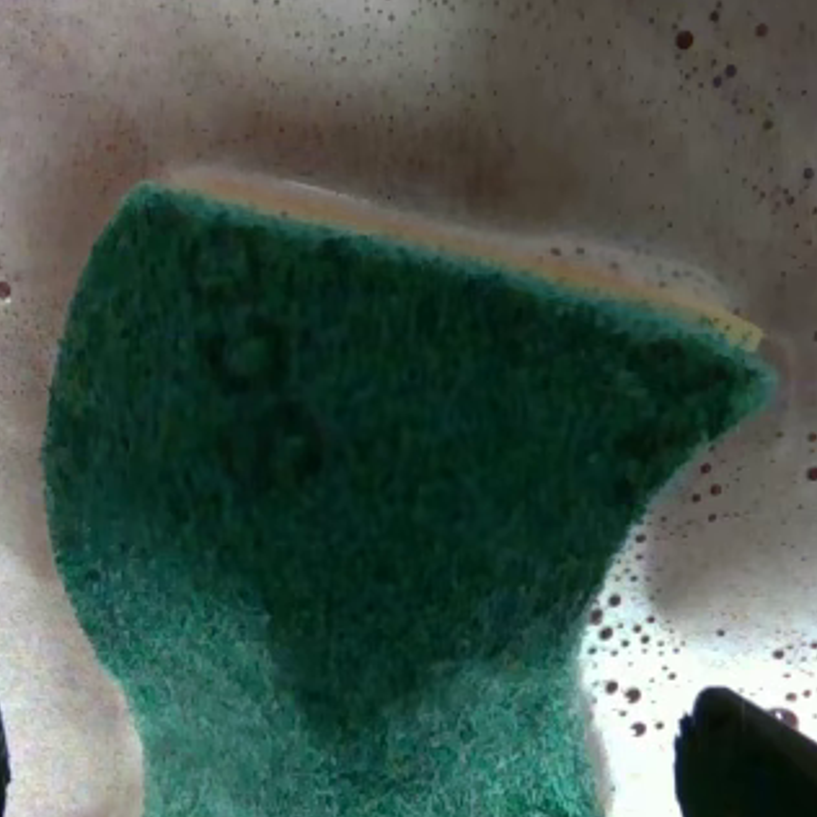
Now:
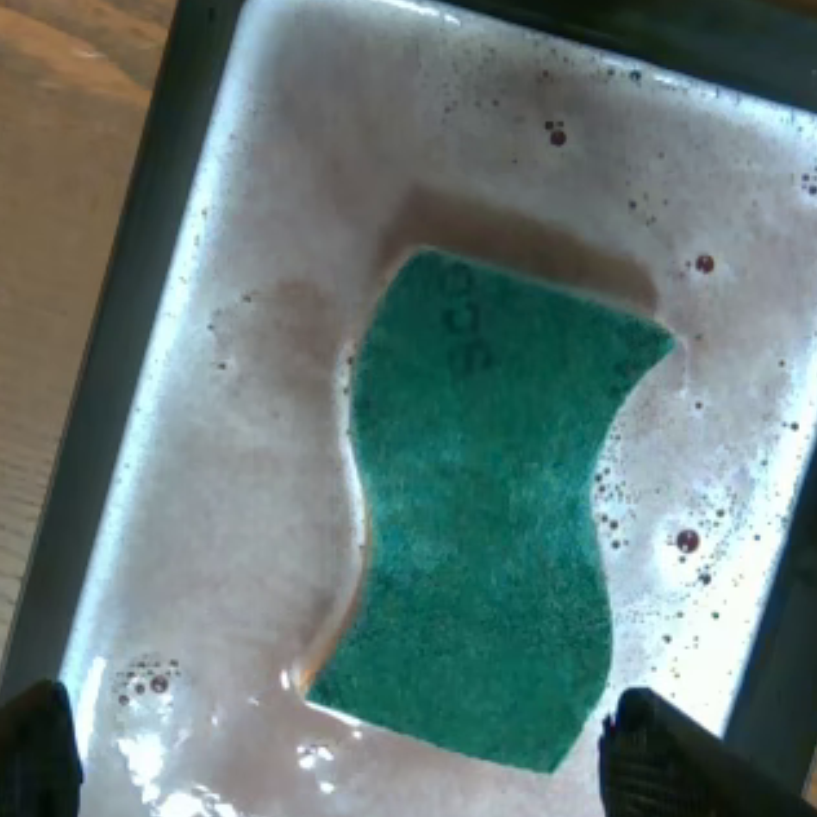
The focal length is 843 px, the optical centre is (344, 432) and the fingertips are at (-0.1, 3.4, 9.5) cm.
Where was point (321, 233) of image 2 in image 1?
out of view
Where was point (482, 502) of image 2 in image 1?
[324, 751]
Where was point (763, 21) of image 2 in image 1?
out of view
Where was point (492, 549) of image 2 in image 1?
out of view
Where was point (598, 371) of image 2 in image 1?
[584, 454]
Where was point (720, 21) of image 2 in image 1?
out of view
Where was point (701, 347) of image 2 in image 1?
out of view
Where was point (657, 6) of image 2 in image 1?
out of view
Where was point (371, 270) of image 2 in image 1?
[92, 218]
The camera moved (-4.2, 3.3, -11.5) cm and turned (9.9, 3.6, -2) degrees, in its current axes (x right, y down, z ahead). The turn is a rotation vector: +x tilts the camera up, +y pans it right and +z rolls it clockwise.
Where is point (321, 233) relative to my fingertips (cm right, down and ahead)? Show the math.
Match in image 1: out of view, so can't triangulate
Depth by eye ≈ 21.7 cm
Right of the camera = (x − centre x) × depth / focal length = (321 − 344) × 21.7 / 843 = -0.6 cm
Down from the camera = (y − centre y) × depth / focal length = (233 − 432) × 21.7 / 843 = -5.1 cm
Offset = (right, down, depth) − fingertips = (-0.6, -5.1, 21.7) − (-0.1, 3.4, 9.5) = (-0.5, -8.5, 12.2) cm
Between the fingers? no
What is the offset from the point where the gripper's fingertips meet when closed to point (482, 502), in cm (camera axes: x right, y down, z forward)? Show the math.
Match in image 1: (324, 751)
Lens distortion: small
With the camera's turn undone = (324, 751) rotated by (-9.9, -3.6, 2) degrees = (252, 931)
Parallax in y = 931 − 502 = 429 px
Pixels from centre = 931 − 432 = 499 px
Depth = (focal length × move down − pixels from centre × move ahead) / parallax = (843 × 3.3 − 499 × (-11.5)) / 429 = (2781.9 − (-5738.5)) / 429 = 8520.4 / 429 = 19.9 cm
Right of the camera = (x − centre x) × depth / focal length = (482 − 344) × 19.9 / 843 = 3.3 cm
Down from the camera = (y − centre y) × depth / focal length = (502 − 432) × 19.9 / 843 = 1.7 cm
Offset = (right, down, depth) − fingertips = (3.3, 1.7, 19.9) − (-0.1, 3.4, 9.5) = (3.4, -1.7, 10.4) cm
Between the fingers? no
